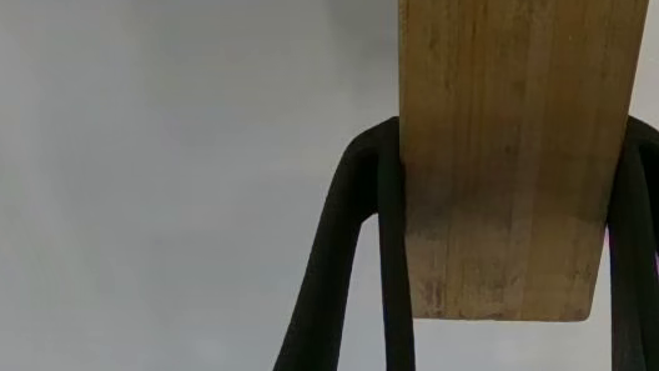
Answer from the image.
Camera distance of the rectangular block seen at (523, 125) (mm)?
116 millimeters
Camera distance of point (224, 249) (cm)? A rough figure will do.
22 centimeters
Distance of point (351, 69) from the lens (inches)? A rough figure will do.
8 inches
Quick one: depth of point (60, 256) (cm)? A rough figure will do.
22 centimeters
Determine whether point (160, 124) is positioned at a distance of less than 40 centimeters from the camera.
yes
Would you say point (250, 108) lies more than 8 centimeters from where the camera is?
yes
